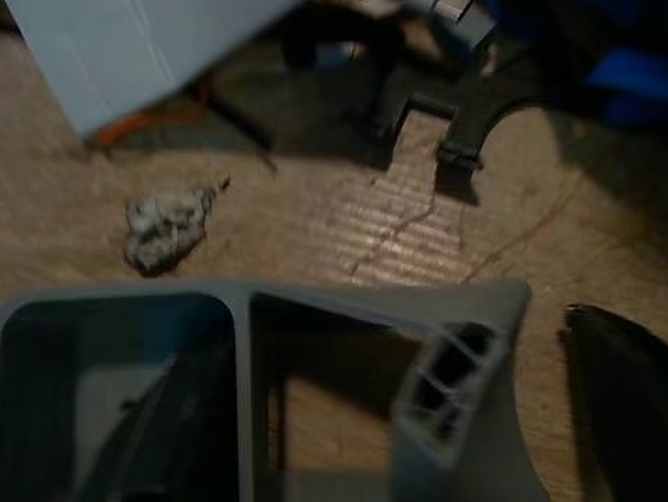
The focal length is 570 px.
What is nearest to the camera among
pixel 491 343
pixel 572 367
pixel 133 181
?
pixel 491 343

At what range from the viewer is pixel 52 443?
100mm

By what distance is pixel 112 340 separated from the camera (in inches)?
4.21

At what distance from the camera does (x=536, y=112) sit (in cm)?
13.2

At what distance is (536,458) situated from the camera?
0.340ft

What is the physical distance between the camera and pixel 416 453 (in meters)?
0.069

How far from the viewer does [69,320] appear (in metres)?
0.107

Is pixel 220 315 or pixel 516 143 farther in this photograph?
pixel 516 143

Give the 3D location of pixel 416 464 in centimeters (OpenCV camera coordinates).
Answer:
(1.0, 2.6, 6.9)

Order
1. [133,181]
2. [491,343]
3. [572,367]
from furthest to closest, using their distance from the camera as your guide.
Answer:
[133,181] > [572,367] > [491,343]

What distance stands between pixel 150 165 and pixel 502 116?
0.286ft

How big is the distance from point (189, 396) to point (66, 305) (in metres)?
0.035

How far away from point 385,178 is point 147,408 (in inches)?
3.11

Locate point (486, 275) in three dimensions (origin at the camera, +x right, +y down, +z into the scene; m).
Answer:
(0.033, 0.006, 0.123)

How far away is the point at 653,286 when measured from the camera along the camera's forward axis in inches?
4.60

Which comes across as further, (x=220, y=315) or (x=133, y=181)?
(x=133, y=181)

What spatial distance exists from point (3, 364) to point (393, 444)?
6.6 cm

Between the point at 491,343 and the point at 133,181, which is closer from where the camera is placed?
the point at 491,343

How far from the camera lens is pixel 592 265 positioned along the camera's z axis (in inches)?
4.72

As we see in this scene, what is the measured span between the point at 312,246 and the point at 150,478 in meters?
0.072

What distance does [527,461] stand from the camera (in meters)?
0.093

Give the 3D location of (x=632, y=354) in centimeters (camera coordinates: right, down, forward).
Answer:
(4.4, 1.5, 8.2)

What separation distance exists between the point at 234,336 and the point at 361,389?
34 millimetres
